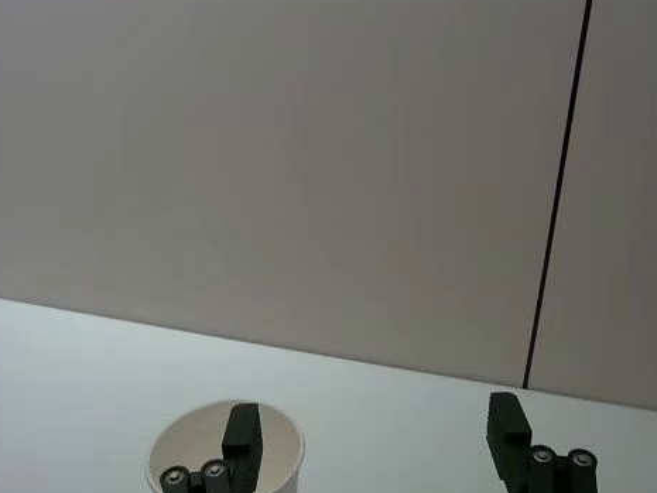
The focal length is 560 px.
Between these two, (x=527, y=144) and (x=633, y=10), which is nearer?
(x=633, y=10)

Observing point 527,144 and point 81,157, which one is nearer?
point 527,144

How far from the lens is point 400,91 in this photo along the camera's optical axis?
0.456 m

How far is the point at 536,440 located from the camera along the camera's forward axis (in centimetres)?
47.4

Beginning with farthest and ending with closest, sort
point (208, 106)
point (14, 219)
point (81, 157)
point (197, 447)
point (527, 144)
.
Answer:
point (14, 219) > point (81, 157) > point (208, 106) > point (527, 144) > point (197, 447)

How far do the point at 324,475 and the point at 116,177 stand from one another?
1.181 ft

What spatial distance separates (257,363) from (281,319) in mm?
52

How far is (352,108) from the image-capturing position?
47.5cm

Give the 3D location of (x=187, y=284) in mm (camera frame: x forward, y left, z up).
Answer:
(614, 153, -42)

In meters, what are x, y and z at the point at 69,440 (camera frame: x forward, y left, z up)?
(0.490, 0.223, -0.168)

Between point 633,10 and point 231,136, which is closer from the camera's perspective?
point 633,10

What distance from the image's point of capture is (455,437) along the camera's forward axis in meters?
0.481

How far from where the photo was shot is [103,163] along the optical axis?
0.580 m

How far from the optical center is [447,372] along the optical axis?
558 mm

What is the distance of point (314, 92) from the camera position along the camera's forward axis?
0.480 m

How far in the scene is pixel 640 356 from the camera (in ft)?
1.588

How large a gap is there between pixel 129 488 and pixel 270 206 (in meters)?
0.269

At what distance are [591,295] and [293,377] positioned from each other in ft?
0.962

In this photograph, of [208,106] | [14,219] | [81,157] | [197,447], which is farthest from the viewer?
[14,219]

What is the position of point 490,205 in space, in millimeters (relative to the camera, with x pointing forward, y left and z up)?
(472, -140, 35)

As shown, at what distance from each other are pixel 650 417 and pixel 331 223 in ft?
1.139

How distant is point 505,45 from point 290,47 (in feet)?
0.574

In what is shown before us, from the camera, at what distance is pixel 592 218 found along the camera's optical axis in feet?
1.467
